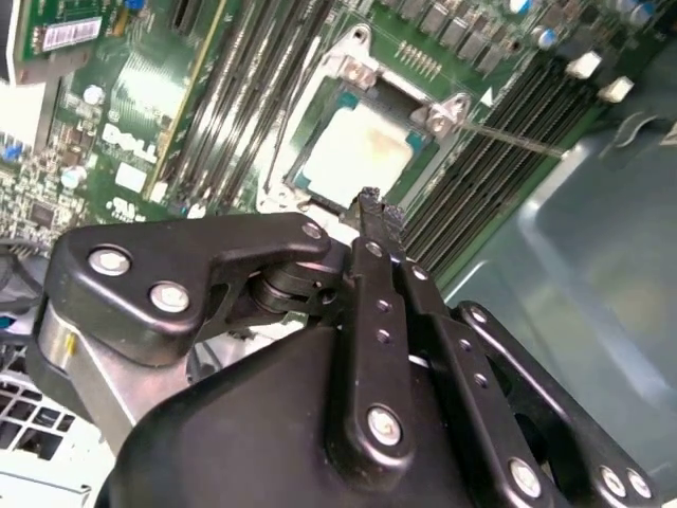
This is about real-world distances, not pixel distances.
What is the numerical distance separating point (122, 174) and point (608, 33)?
23.7 cm

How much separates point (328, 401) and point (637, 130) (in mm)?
190

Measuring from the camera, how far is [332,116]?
192mm

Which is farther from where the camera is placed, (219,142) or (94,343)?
(219,142)

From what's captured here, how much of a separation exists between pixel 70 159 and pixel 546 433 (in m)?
0.23

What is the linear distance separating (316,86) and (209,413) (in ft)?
0.54

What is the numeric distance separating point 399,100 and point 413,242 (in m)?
0.08

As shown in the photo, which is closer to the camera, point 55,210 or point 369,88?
point 369,88

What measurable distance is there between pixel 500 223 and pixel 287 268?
163mm

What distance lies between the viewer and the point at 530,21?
0.583 ft

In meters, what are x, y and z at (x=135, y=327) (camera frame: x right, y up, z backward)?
(-0.031, -0.012, -0.065)

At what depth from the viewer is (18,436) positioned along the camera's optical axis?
0.735ft

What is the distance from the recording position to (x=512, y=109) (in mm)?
197

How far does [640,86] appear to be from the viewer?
0.616 ft

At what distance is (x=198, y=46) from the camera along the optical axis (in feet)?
0.59

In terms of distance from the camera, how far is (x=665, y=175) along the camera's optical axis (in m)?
0.16

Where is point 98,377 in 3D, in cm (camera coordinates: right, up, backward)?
(-3.8, -2.0, -6.6)

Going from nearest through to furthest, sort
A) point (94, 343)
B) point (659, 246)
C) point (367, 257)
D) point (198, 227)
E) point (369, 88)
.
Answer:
1. point (94, 343)
2. point (198, 227)
3. point (367, 257)
4. point (659, 246)
5. point (369, 88)

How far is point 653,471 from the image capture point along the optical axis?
0.12 meters

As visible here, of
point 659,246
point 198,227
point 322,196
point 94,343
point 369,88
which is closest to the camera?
point 94,343

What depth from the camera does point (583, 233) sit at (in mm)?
187

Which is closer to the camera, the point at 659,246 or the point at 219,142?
the point at 659,246

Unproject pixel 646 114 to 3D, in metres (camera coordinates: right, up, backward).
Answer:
(0.134, 0.059, -0.179)
